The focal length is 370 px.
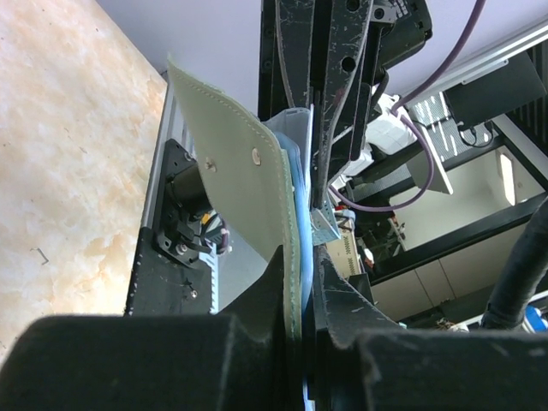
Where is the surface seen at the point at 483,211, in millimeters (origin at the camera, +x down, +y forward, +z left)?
(74, 4125, -2448)

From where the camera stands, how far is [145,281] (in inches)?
14.86

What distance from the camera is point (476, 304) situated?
12.813ft

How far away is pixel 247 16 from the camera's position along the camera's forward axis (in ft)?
2.088

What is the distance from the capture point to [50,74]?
39.1 cm

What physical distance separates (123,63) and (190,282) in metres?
0.327

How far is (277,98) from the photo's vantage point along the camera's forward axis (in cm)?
22.8

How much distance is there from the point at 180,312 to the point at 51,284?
0.137 m

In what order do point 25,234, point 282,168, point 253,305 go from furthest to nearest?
point 25,234
point 282,168
point 253,305

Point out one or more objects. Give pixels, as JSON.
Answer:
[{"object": "green cover", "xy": [235, 183]}]

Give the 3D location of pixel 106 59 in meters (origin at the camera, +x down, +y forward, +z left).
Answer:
(-0.191, 0.497, 0.217)

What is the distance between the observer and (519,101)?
0.825 metres

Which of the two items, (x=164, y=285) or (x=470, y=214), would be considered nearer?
(x=164, y=285)

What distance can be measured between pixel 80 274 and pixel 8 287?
0.190 ft

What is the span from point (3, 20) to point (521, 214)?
466.4 centimetres

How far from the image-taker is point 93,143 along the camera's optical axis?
0.403m

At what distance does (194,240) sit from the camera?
18.44 inches

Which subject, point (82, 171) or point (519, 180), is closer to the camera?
point (82, 171)
